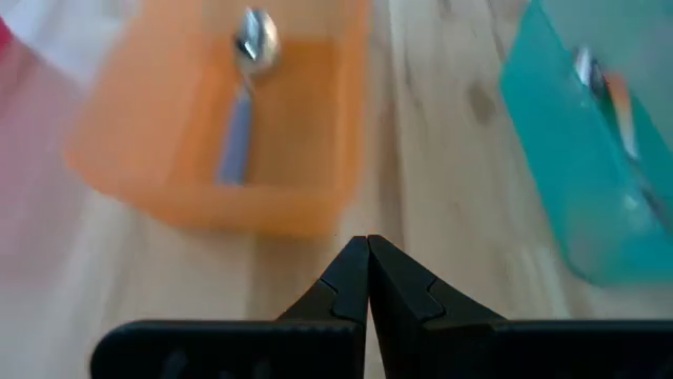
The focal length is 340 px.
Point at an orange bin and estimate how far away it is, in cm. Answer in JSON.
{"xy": [145, 143], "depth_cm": 20.0}
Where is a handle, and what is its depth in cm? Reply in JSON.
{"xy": [235, 159], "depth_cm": 21.4}
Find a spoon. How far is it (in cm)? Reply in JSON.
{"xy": [256, 38], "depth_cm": 24.6}
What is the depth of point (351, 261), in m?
0.083
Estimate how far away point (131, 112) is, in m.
0.184
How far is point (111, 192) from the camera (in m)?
0.142
